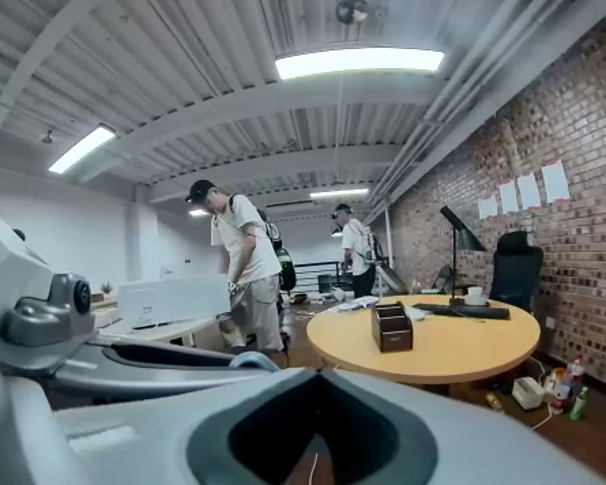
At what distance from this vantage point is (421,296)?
1.158 meters

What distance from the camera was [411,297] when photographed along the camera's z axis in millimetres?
1169

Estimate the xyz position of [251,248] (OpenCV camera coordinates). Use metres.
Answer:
(-0.386, 0.043, 1.522)

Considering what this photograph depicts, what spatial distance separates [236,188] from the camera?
15.745ft

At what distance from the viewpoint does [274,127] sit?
9.540ft

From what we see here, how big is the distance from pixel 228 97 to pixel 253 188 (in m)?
2.873

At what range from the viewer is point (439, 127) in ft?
7.251

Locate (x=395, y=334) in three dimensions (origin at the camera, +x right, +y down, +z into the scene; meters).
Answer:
(0.271, 0.267, 0.530)

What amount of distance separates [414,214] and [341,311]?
142.50 inches

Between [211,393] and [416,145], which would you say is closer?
[211,393]

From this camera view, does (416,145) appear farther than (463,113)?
Yes

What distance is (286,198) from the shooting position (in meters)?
5.163

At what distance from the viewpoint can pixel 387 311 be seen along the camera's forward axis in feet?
2.063

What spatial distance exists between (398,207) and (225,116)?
4.176 metres

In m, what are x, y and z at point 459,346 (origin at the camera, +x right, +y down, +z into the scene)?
(0.461, 0.300, 0.462)

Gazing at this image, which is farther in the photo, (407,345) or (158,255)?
(158,255)

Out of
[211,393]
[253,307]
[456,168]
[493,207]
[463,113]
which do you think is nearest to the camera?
[211,393]

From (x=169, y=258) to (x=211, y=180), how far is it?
2285 millimetres

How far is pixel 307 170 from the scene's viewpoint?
360.1 centimetres

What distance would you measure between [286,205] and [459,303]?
4.664 metres

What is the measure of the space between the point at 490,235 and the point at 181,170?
16.628ft

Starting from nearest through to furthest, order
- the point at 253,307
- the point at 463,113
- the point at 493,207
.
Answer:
1. the point at 253,307
2. the point at 493,207
3. the point at 463,113

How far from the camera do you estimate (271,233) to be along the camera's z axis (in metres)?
1.852
